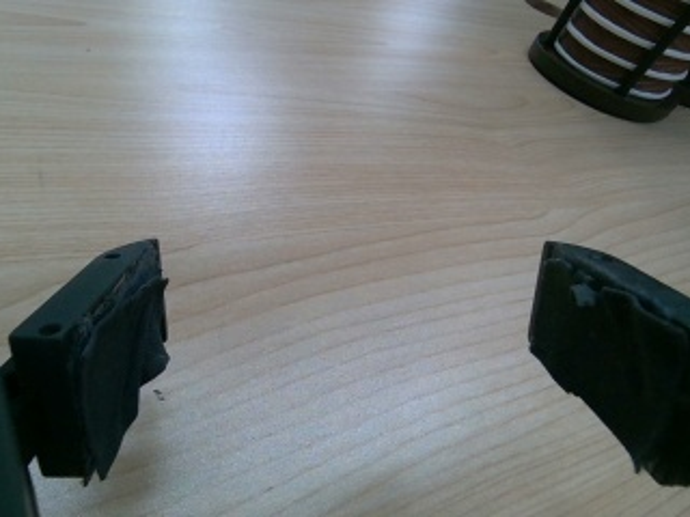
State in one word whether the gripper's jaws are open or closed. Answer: Open
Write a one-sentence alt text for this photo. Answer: Two dark gripper fingers hover over a light wood-grain surface, with a brown-and-white striped object in a dark holder at the top right.
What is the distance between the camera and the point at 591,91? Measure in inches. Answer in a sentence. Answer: I'd say 12.8 inches.
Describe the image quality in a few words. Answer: Slightly soft and grainy
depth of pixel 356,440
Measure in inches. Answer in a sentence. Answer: The depth is 4.8 inches.
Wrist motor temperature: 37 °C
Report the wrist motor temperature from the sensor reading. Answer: 37 °C
